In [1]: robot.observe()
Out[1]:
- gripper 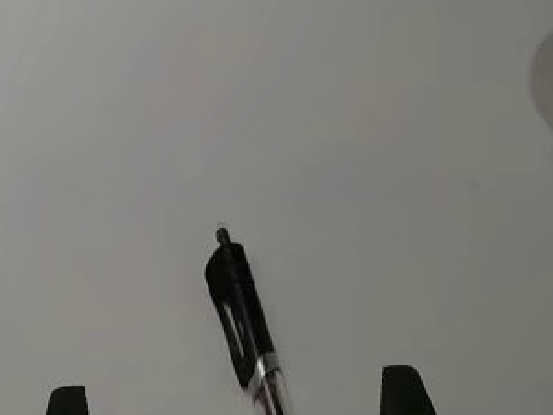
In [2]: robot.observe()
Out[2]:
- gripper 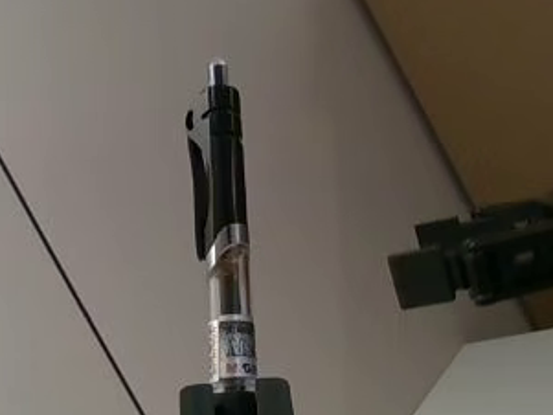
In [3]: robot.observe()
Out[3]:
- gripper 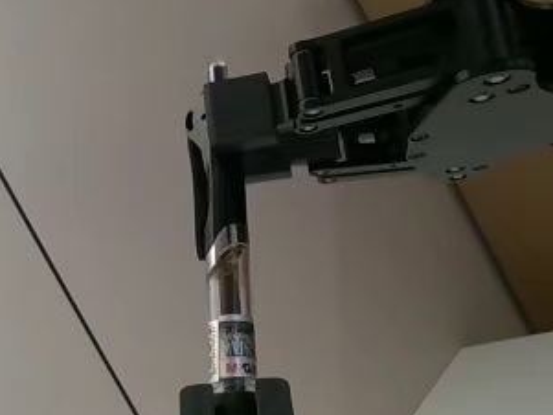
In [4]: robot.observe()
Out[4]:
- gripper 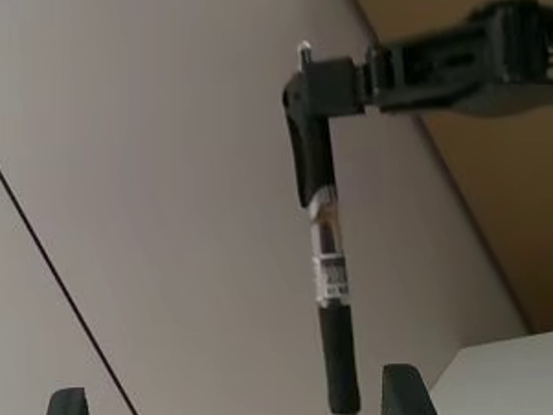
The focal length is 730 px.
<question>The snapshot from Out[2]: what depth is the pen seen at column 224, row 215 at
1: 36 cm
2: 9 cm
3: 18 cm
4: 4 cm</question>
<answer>3</answer>
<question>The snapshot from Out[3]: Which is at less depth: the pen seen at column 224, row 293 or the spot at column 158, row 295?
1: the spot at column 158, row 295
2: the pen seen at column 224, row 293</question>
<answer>2</answer>
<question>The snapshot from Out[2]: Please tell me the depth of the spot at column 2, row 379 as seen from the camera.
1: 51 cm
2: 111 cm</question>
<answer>1</answer>
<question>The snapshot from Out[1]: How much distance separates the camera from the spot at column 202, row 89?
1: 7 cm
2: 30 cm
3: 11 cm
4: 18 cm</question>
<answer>2</answer>
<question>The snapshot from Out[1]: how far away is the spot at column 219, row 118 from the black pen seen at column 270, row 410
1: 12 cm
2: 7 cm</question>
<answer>1</answer>
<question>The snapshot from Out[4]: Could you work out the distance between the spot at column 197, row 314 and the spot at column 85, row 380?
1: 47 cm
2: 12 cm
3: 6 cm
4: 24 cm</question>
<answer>2</answer>
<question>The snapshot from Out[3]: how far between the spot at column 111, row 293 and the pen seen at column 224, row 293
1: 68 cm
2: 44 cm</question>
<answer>2</answer>
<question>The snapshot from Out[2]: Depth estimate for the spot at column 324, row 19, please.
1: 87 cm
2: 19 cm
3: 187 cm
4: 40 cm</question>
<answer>1</answer>
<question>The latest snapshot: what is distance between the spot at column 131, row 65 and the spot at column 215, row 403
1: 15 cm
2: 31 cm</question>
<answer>2</answer>
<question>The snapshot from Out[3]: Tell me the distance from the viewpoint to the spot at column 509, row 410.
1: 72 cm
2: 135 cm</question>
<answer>1</answer>
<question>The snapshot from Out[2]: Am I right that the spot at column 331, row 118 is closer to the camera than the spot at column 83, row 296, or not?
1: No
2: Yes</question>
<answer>1</answer>
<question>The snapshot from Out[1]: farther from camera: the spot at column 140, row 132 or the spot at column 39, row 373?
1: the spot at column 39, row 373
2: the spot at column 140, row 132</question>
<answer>2</answer>
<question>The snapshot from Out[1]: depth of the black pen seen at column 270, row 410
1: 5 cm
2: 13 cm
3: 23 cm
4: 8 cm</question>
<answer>3</answer>
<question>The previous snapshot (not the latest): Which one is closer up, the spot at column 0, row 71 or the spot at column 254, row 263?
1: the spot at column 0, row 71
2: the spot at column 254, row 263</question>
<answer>1</answer>
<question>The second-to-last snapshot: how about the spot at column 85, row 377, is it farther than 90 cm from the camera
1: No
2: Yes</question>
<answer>1</answer>
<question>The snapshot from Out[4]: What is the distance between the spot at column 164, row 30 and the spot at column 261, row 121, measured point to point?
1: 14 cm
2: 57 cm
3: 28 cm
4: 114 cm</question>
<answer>1</answer>
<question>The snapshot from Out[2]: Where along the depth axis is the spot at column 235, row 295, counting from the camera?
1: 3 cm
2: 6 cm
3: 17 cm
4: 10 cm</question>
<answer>3</answer>
